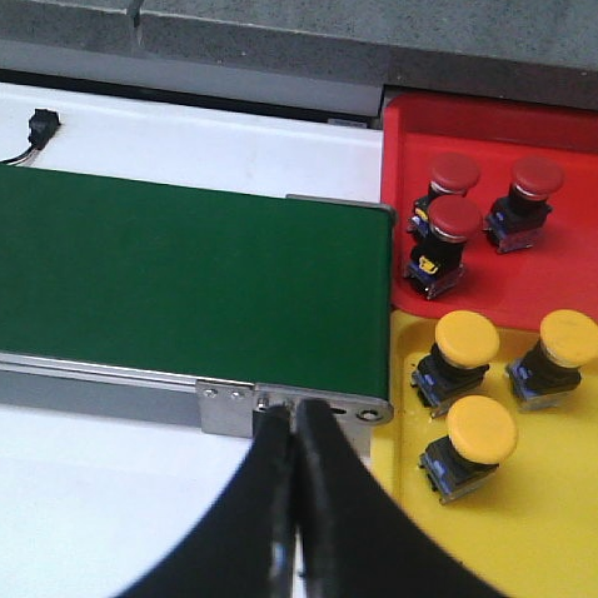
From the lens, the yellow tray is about 0.382 m away.
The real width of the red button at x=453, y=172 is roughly 0.036 m.
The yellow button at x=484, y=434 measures 0.037 m across.
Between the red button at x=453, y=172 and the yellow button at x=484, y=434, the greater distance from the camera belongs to the red button.
